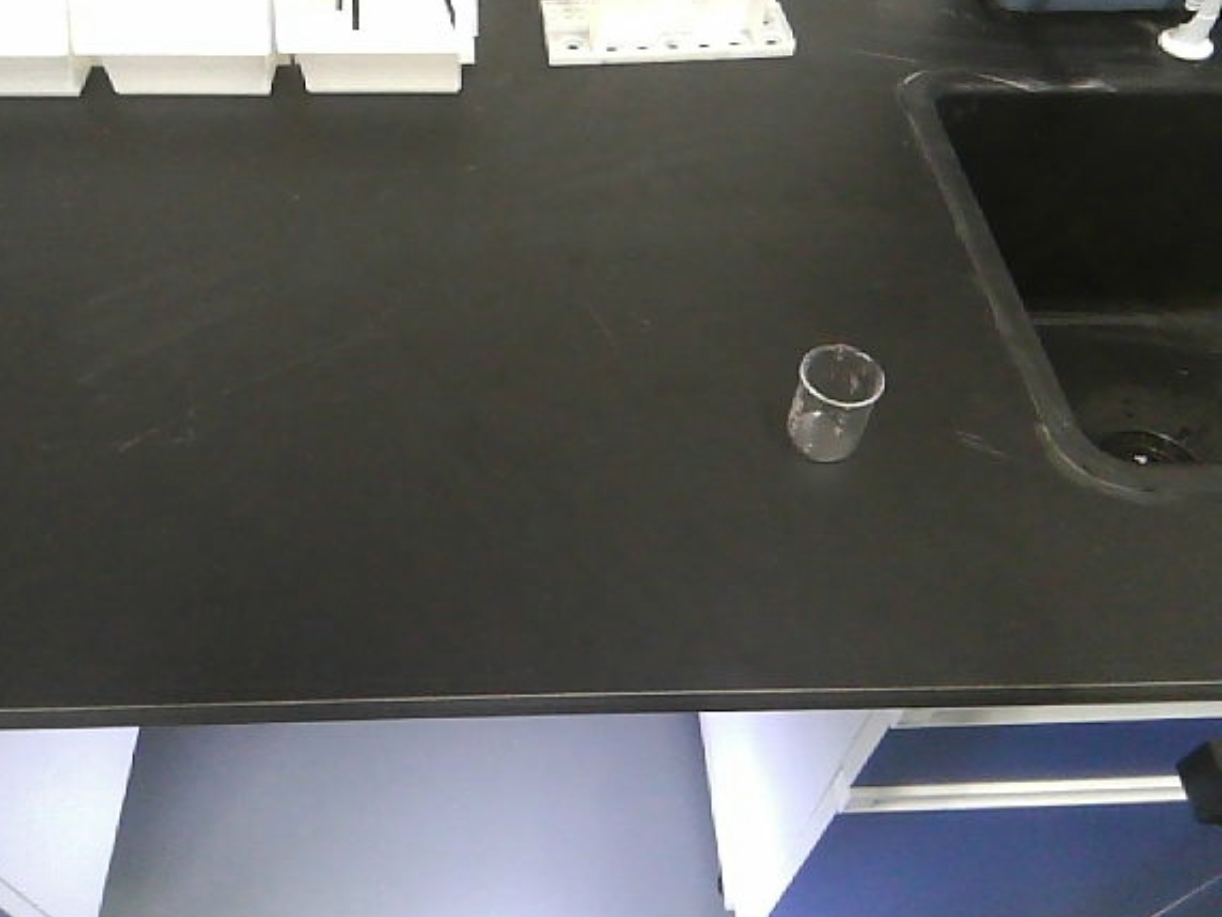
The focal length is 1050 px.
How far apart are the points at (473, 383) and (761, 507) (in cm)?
20.2
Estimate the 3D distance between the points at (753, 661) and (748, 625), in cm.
2.0
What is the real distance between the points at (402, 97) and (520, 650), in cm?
52.3
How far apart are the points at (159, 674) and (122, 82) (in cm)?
54.8
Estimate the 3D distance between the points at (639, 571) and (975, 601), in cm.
18.7
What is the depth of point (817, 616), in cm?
58.1
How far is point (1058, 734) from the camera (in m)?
0.674
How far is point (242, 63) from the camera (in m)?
0.858
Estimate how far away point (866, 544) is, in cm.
60.2
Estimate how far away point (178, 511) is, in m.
0.620
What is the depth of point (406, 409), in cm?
67.3
